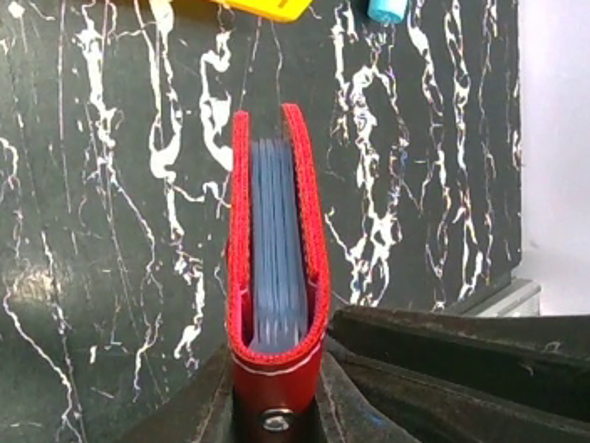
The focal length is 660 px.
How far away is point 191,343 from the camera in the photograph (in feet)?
1.25

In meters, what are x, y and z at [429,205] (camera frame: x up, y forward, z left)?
(0.013, 0.562, -0.114)

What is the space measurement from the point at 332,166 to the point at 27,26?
0.739ft

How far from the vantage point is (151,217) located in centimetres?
35.4

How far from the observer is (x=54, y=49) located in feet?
1.02

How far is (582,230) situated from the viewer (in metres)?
0.68

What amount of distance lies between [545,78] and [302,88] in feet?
1.12

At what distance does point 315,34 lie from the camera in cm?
44.2

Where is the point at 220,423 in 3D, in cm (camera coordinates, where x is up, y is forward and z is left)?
(-3.0, 9.5, 1.1)

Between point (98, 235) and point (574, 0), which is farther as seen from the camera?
point (574, 0)

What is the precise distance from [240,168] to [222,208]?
25.5 centimetres

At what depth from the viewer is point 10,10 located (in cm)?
29.4

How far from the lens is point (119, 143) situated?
33.8cm

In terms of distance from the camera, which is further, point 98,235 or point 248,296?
point 98,235

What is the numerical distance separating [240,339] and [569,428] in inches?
2.57

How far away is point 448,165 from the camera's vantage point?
0.58 metres

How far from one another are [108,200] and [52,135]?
0.139 feet

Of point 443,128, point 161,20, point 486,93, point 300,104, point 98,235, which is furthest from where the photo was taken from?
point 486,93

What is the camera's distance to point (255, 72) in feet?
1.33

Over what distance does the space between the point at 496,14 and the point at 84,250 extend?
0.46 m

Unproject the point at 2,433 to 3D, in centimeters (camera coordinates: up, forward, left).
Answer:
(-9.9, 29.7, 13.8)

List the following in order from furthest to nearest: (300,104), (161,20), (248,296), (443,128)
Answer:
(443,128), (300,104), (161,20), (248,296)

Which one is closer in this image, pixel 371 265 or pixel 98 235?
pixel 98 235
